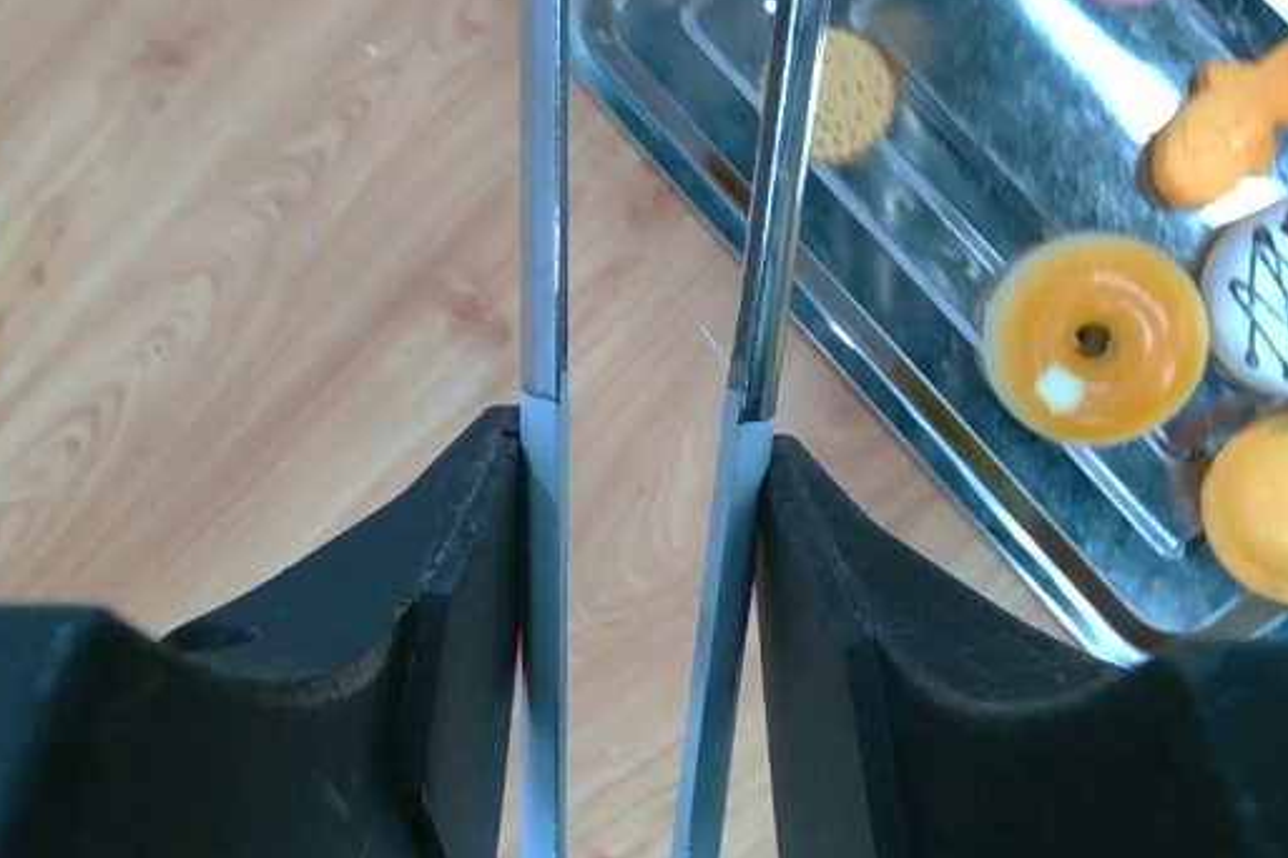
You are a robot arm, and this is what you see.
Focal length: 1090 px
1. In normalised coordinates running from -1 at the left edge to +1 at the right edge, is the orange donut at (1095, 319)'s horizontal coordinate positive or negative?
Positive.
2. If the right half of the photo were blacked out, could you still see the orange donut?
No.
